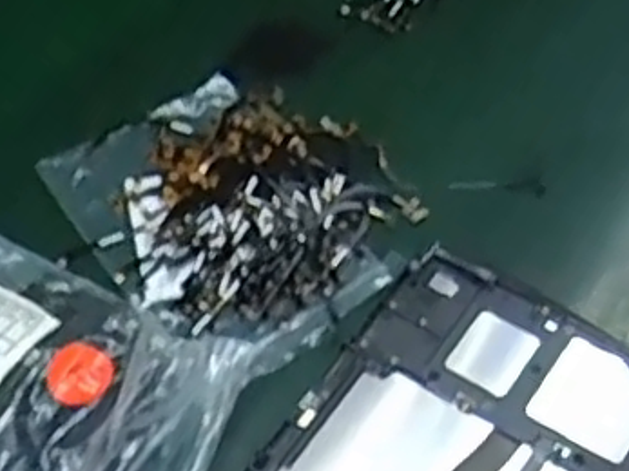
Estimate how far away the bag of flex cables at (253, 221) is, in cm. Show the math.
Endpoints: (117, 283), (357, 130)
Physical span ~ 13.0 cm
Span in pixels = sqrt((357 - 117)**2 + (283 - 130)**2) = 285 px
Focal length ~ 1020 px
Distance = focal length * physical span / span in pixels = 1020 * 13.0 / 285 = 46.5 cm
